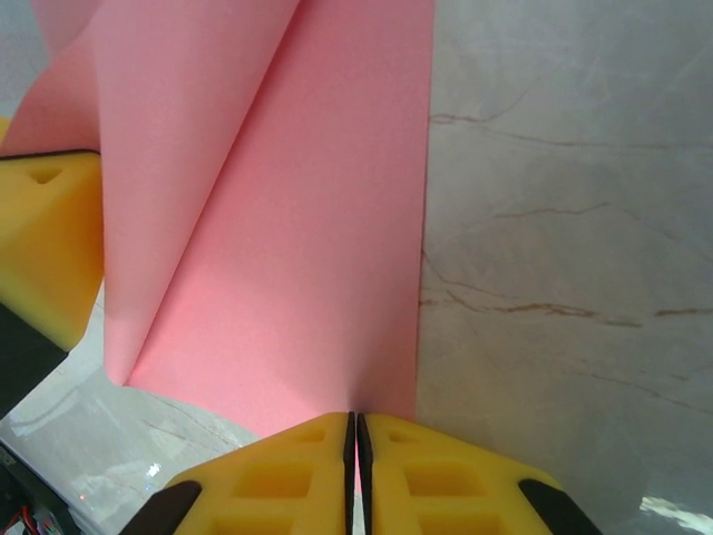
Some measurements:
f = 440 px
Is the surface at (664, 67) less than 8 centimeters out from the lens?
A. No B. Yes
B
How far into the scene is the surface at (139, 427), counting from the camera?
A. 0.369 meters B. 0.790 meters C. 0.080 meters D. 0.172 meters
D
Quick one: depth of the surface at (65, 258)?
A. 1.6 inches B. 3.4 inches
B
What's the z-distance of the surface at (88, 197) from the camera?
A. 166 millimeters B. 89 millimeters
B
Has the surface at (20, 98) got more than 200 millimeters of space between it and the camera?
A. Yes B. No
B
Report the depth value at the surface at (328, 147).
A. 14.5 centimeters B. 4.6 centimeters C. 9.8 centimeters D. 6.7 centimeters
D
